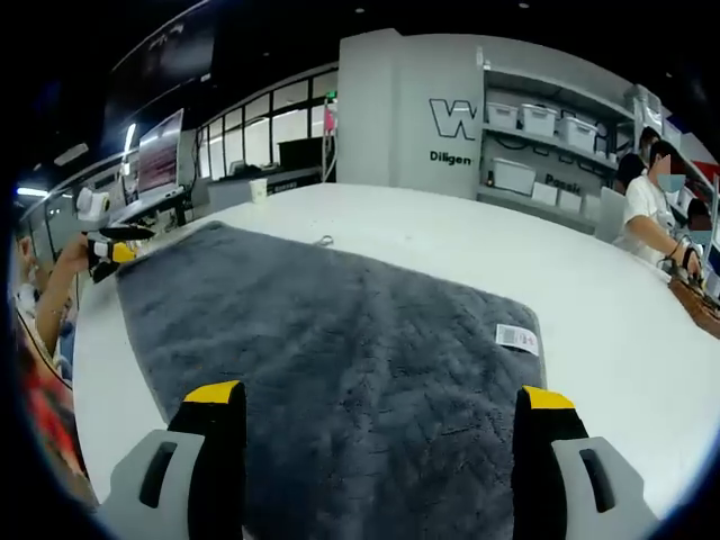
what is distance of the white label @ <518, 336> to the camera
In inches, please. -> 8.2 in
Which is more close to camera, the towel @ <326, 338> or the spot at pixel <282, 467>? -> the spot at pixel <282, 467>
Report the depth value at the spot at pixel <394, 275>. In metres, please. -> 0.316 m
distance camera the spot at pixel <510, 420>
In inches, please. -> 5.2 in
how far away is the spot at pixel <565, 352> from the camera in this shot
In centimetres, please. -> 19.1 cm
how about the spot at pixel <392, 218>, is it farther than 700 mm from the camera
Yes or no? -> no
